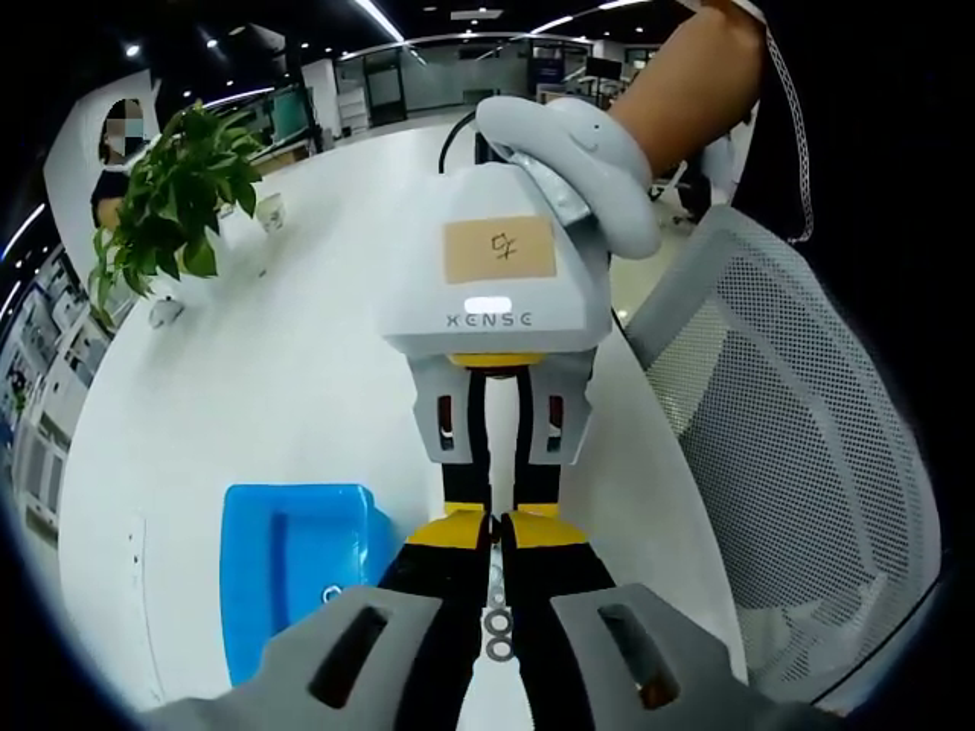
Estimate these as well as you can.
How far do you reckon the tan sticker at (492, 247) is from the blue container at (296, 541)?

About 9.7 in, straight-line.

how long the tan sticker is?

Best guess, 1.0 in.

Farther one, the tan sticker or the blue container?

Farther: the blue container

